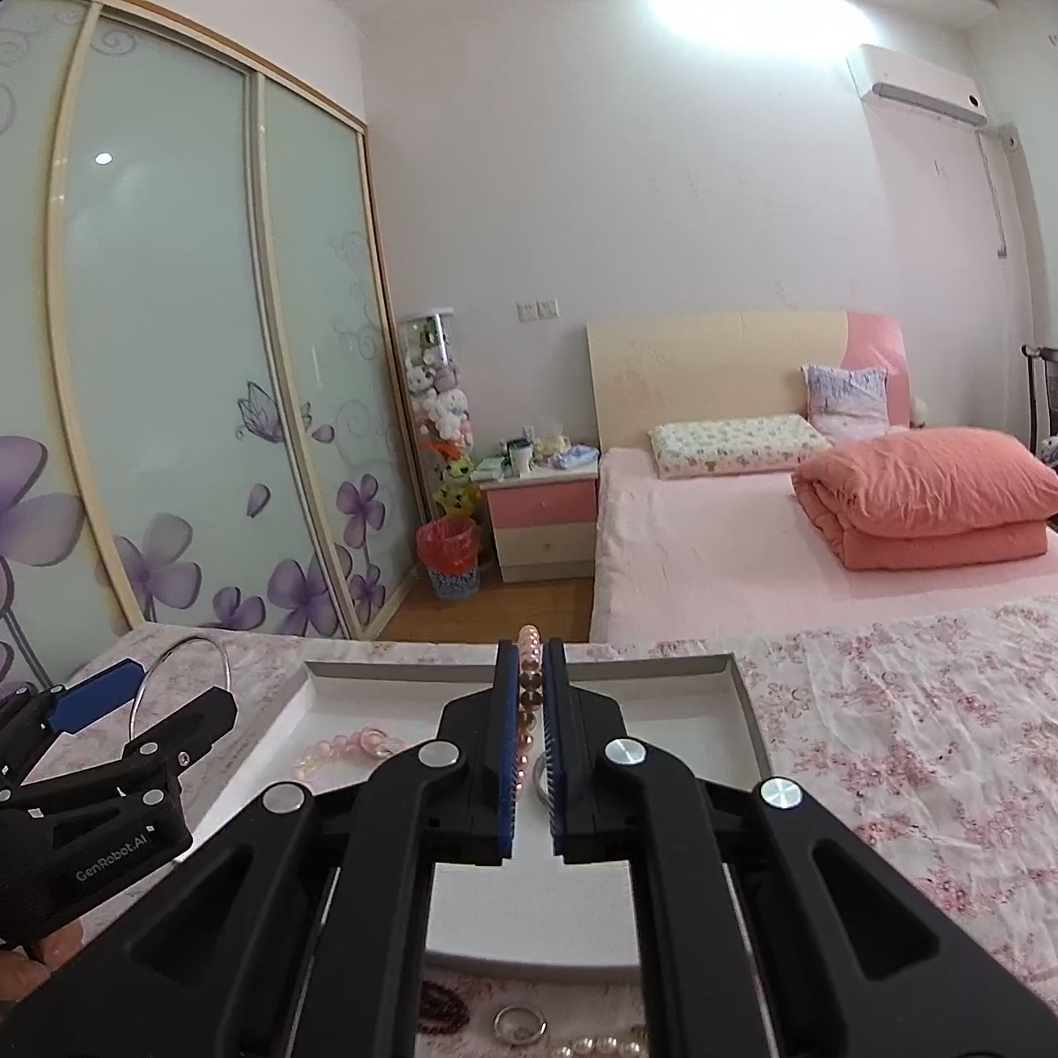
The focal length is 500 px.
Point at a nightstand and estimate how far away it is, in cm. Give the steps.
Position in the image: (542, 512)
Edge pixels: (538, 468), (550, 578)
Span in pixels = sqrt((550 - 538)^2 + (578 - 468)^2) = 111 px
True span: about 46.5 cm
Depth = focal length * true span / span in pixels = 500 * 46.5 / 111 = 209.5 cm
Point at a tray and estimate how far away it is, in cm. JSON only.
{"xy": [538, 916], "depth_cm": 18.7}
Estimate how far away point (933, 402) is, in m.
1.840
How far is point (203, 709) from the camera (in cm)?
14.5
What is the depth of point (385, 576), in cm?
202.0
